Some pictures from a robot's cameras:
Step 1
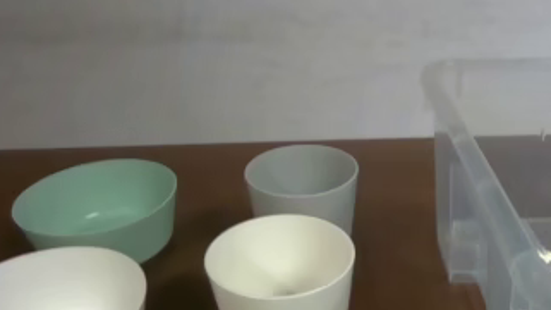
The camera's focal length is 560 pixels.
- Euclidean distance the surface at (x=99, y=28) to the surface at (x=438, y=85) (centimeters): 38.4
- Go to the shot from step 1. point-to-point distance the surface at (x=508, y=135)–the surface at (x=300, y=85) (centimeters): 25.7
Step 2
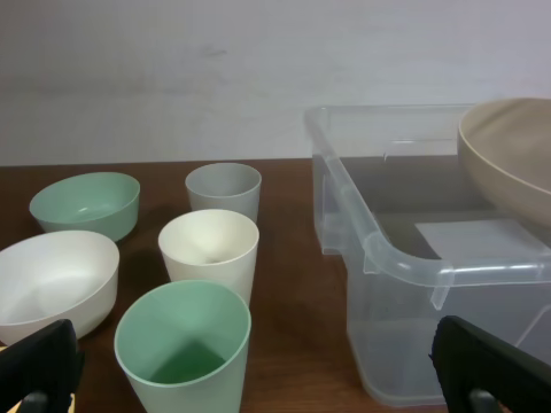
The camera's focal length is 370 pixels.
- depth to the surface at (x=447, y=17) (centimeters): 53.5
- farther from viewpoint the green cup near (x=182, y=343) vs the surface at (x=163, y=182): surface at (x=163, y=182)
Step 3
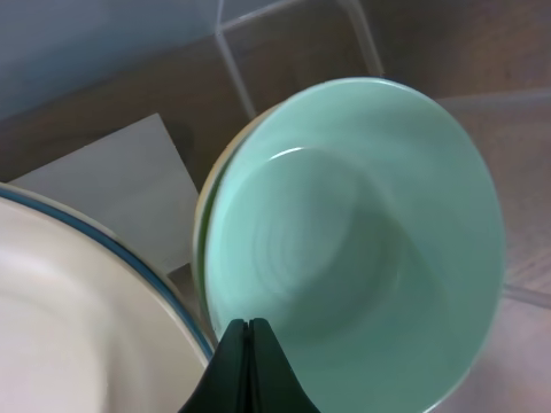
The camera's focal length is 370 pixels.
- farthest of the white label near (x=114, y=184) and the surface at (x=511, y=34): surface at (x=511, y=34)
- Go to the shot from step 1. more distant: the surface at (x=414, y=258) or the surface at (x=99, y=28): surface at (x=99, y=28)
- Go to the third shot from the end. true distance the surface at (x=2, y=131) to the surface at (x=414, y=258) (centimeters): 48.8
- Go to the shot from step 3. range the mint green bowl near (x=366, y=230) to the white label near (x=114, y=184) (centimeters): 11.5
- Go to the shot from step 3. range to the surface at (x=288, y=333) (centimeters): 15.6
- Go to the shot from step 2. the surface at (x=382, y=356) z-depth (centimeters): 23.0
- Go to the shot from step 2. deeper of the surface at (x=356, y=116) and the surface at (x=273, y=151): surface at (x=273, y=151)
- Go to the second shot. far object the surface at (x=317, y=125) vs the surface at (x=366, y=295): surface at (x=317, y=125)
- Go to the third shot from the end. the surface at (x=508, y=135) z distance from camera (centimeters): 40.3
